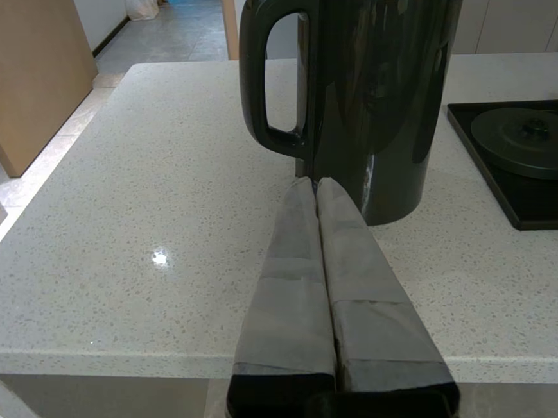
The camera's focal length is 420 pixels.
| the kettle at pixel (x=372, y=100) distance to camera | 34.0 cm. |
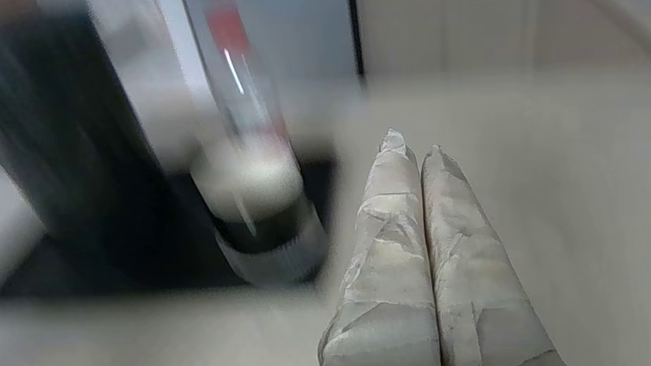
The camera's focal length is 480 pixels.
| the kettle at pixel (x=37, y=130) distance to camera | 47.0 cm. |
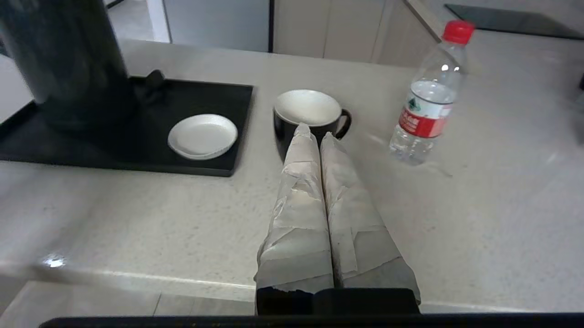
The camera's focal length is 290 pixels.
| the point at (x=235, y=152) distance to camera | 44.1 cm. |
